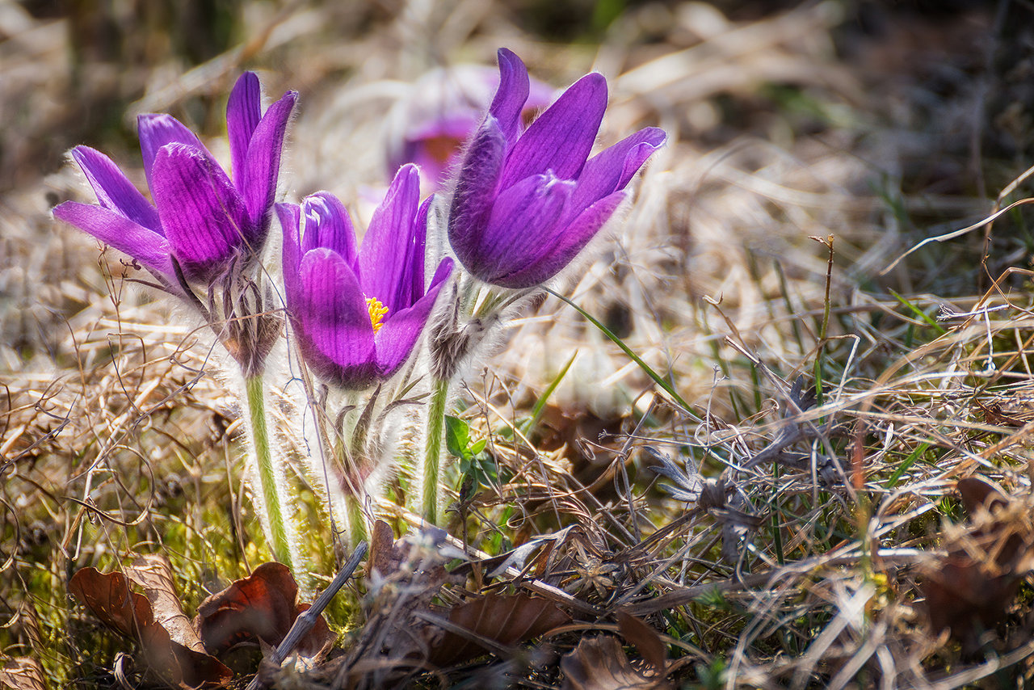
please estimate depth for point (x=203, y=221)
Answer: Point (x=203, y=221) has a depth from the camera of 6.9 in.
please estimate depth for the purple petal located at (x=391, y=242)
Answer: The purple petal located at (x=391, y=242) has a depth from the camera of 7.3 in.
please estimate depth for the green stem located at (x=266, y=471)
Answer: The green stem located at (x=266, y=471) has a depth from the camera of 7.6 in.
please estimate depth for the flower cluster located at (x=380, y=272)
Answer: The flower cluster located at (x=380, y=272) has a depth from the camera of 7.4 in.
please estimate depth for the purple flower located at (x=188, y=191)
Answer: The purple flower located at (x=188, y=191) has a depth from the camera of 6.8 in.
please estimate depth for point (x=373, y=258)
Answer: Point (x=373, y=258) has a depth from the camera of 7.4 in.
